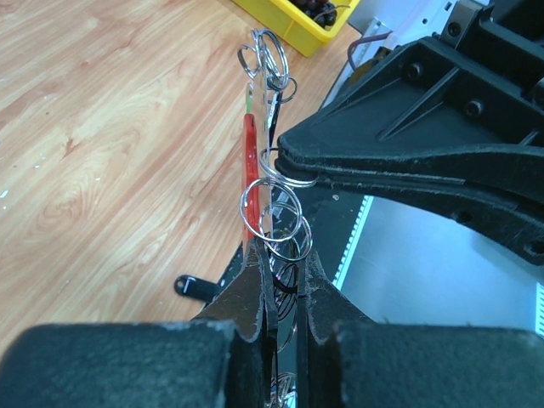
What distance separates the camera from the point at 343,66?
62.3 cm

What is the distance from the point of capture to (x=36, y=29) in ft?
1.395

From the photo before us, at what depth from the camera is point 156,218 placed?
0.392 meters

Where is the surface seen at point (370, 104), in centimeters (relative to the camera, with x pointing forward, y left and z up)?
(14.5, -3.9, 4.0)

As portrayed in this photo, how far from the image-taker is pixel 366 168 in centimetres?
13.1

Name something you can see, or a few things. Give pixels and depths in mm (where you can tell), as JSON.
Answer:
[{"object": "black-headed key", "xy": [189, 286], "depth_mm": 372}, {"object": "green tag", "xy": [249, 99]}]

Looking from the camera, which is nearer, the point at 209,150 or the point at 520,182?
the point at 520,182

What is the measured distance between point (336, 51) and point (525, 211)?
0.562 m

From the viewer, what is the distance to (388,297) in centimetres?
46.3

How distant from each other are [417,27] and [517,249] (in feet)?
1.120

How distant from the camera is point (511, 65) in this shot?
0.459ft

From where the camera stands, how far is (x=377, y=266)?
475 millimetres

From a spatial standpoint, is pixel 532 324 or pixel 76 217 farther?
pixel 532 324

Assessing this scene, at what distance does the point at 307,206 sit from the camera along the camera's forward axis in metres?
0.468

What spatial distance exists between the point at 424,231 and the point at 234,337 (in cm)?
55.2

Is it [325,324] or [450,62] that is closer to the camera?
[325,324]

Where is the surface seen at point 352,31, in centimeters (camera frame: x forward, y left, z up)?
(67.4, -14.9, 31.9)

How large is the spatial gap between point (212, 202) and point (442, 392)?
0.403 meters
